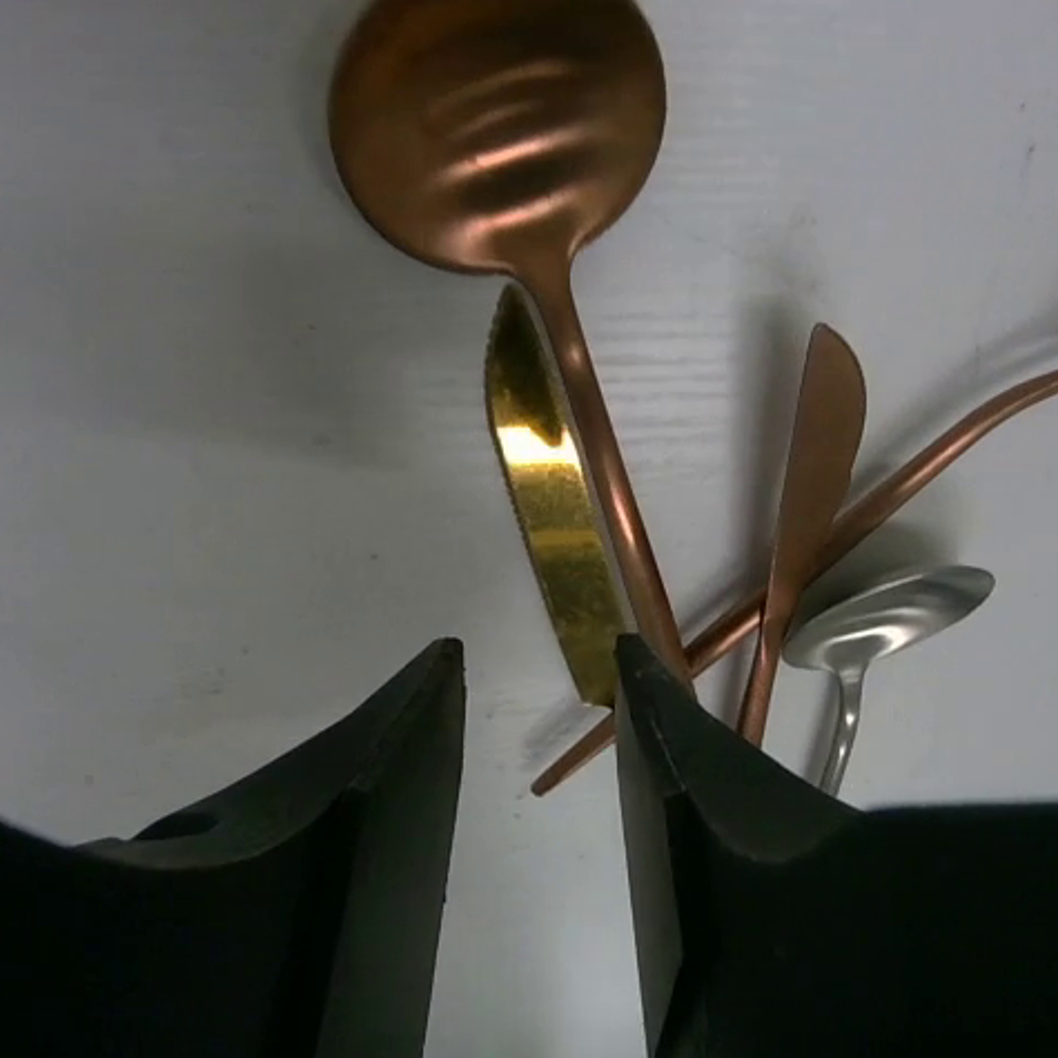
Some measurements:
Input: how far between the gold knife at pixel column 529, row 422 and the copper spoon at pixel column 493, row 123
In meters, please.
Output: approximately 0.055 m
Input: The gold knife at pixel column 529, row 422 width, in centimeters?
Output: approximately 1.5 cm
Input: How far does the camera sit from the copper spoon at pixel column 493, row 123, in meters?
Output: approximately 0.130 m
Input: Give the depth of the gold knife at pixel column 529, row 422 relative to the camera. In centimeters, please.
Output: approximately 16.8 cm
